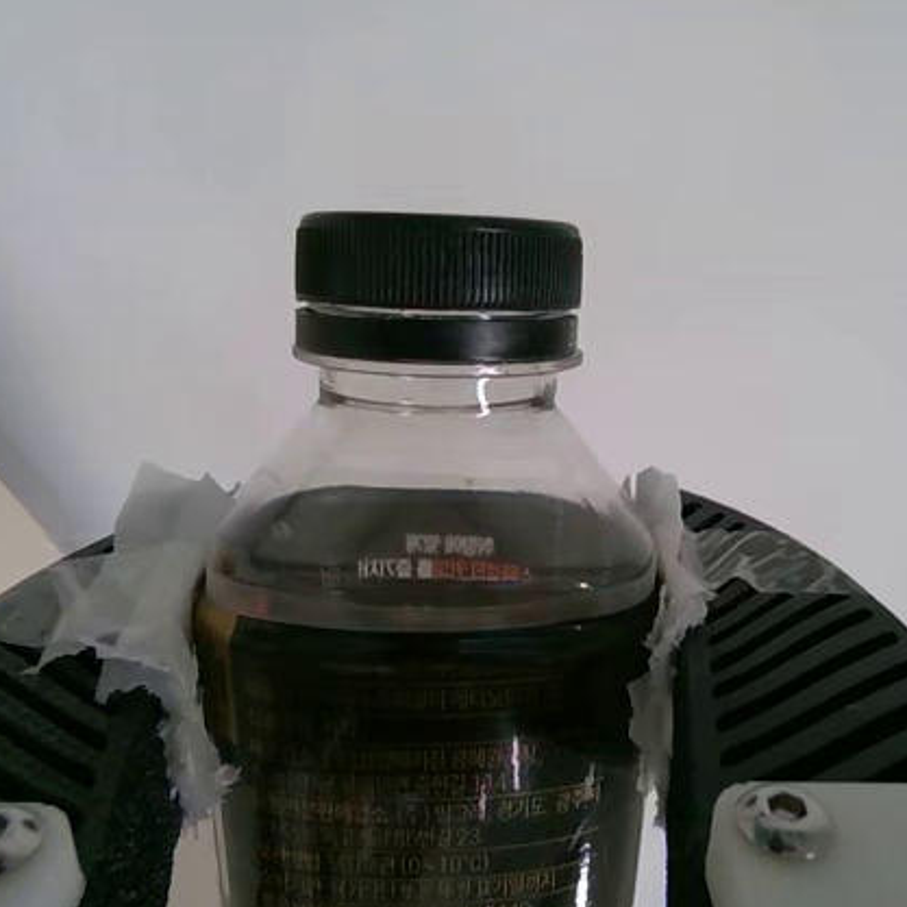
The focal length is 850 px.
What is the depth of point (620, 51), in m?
0.394
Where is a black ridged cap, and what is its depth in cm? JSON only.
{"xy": [423, 268], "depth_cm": 9.6}
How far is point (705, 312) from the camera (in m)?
0.509
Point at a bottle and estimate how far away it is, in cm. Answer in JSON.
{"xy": [429, 601], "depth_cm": 9.1}
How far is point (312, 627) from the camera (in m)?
0.091
